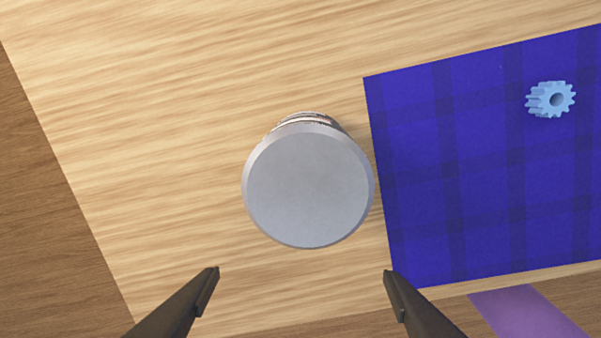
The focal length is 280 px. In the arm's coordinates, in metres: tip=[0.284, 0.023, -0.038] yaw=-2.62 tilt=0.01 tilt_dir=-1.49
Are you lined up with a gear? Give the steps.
Gear: pixel (556, 101)
Going straight down, the gripper lands at: (303, 220)
Gap right in the picture: about 0.204 m
Gap up in the picture: about 0.063 m
Picture right, in the arm's axes = (cos(yaw), sin(yaw)) = (cos(-2.62), sin(-2.62)) = (-0.867, -0.498)
Picture up, in the arm's axes = (-sin(yaw), cos(yaw)) = (0.498, -0.867)
Move = gap right * picture right + gap up * picture up = 0.204 * (-0.867, -0.498) + 0.063 * (0.498, -0.867) = (-0.145, -0.156) m
Target = tip + move = (0.284, 0.023) + (-0.145, -0.156) = (0.139, -0.133) m
Length of the move = sqrt((-0.145)^2 + (-0.156)^2) = 0.213 m
Lined up (within 0.02 m)? 0.213 >= 0.02, so no
